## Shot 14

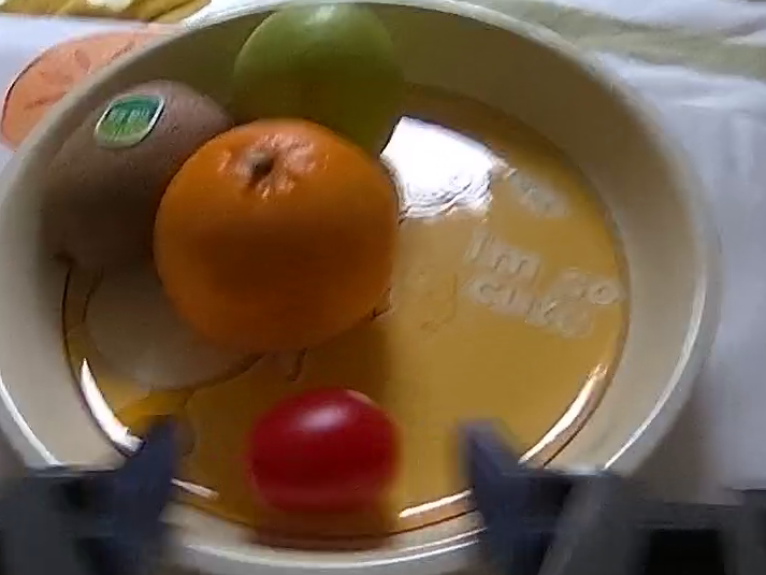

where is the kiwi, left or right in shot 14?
Left.
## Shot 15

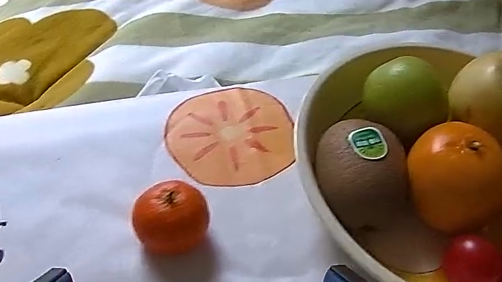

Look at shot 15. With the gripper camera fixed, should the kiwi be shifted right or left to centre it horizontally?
Left.
